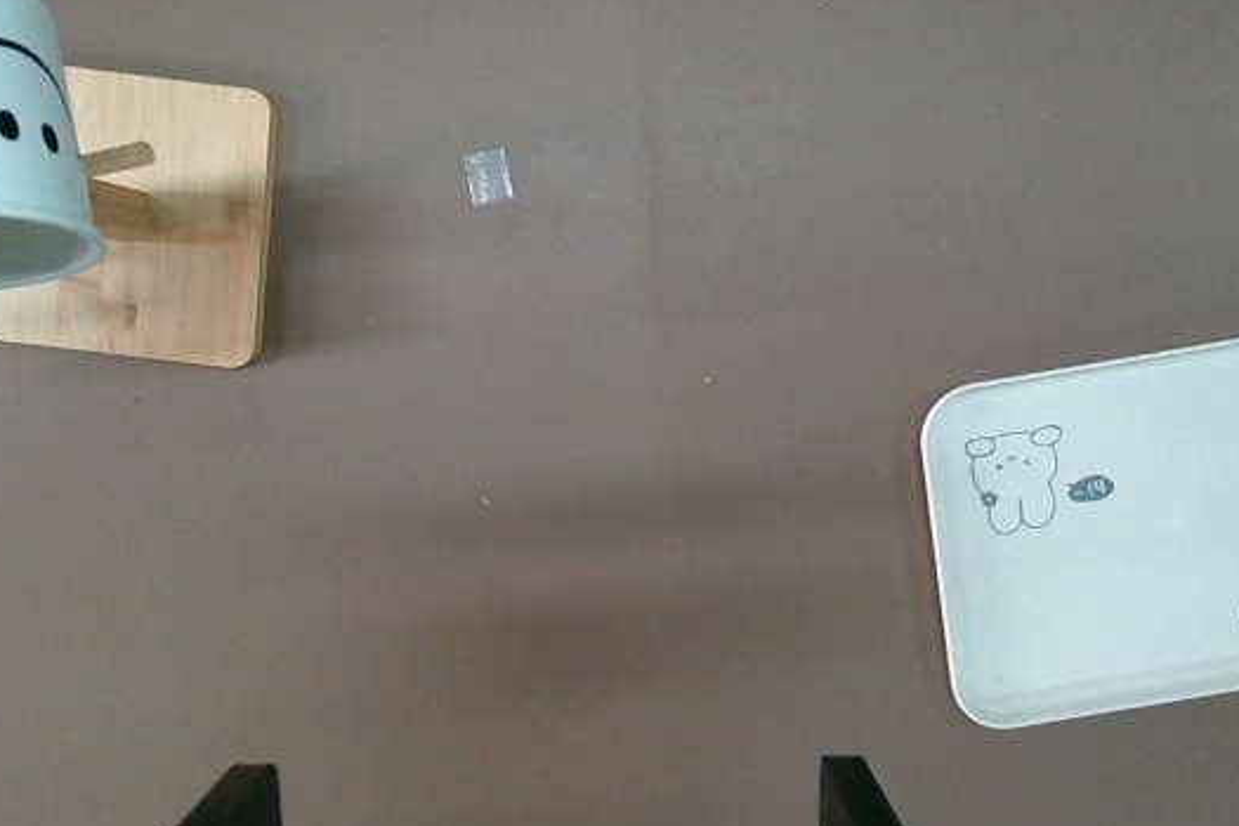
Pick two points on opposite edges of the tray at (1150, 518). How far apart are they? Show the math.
Real size ≈ 21.7 cm
Opposite edges: (1132, 360), (1189, 698)
Apparent size = √((1189 − 1132)² + (698 − 360)²) = 343 px
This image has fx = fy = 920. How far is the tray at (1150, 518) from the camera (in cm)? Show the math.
Distance = focal length × real size ÷ apparent size = 920 × 21.7 ÷ 343 = 58.2 cm
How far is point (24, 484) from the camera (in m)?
0.56
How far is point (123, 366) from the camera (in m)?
0.55
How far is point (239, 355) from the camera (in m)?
0.54
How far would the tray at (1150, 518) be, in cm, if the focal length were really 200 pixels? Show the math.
Distance = focal length × real size ÷ apparent size = 200 × 21.7 ÷ 343 = 12.7 cm
